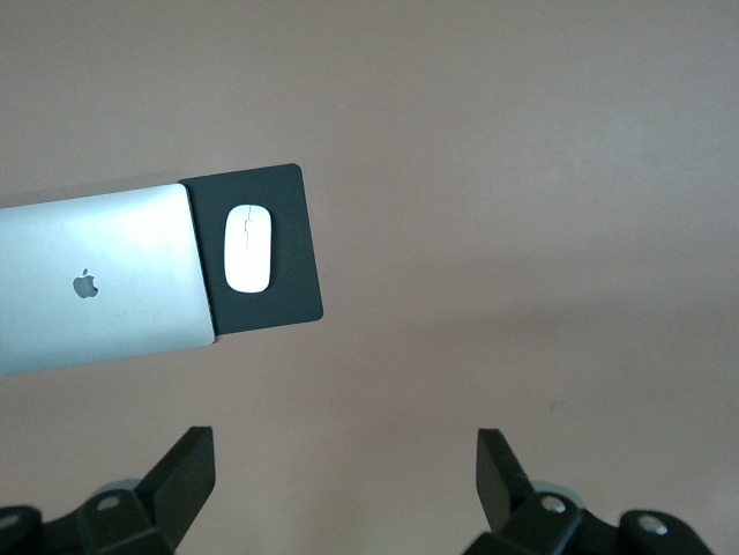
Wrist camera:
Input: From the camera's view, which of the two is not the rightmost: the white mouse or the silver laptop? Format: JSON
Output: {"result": "the silver laptop"}
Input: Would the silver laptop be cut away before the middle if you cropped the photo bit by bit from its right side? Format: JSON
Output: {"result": "no"}
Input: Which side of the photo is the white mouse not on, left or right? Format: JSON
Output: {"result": "right"}
